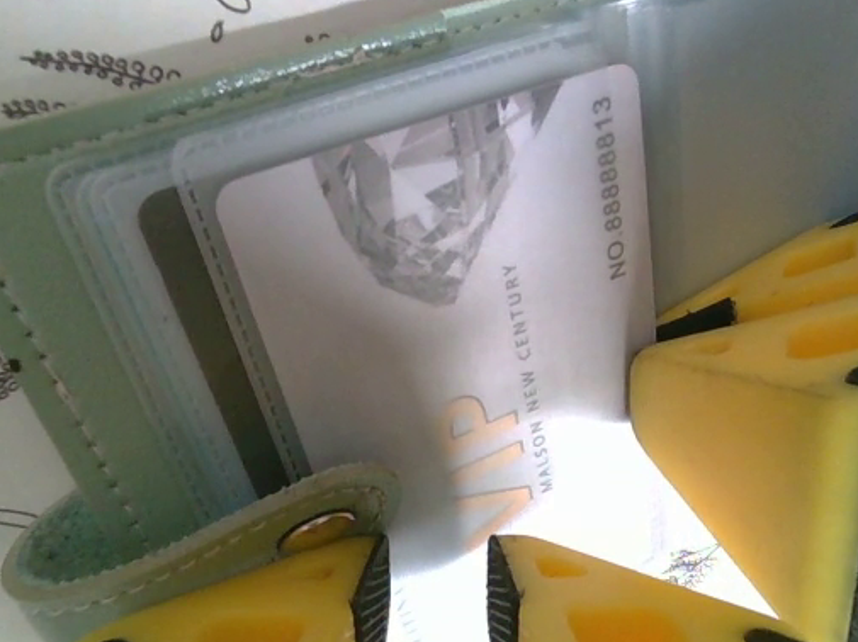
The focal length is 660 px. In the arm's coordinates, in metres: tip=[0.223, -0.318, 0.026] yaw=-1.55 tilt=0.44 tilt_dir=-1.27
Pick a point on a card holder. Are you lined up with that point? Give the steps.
Card holder: at (794, 112)
Going straight down, the gripper lands at: (425, 548)
Offset right in the image ≈ 0.061 m
Offset up in the image ≈ 0.060 m
Image right, in the arm's axes = (cos(yaw), sin(yaw)) = (cos(-1.55), sin(-1.55)) = (0.021, -1.000)
Image up, in the arm's axes = (-sin(yaw), cos(yaw)) = (1.000, 0.021)
Move = offset right × image right + offset up × image up = 0.061 × (0.021, -1.000) + 0.060 × (1.000, 0.021) = (0.061, -0.060) m
Target = tip + move = (0.223, -0.318) + (0.061, -0.060) = (0.284, -0.378) m
Distance to move = √(0.061² + (-0.060)²) = 0.086 m
Lined up (within 0.02 m)? 0.086 ≥ 0.02, so no
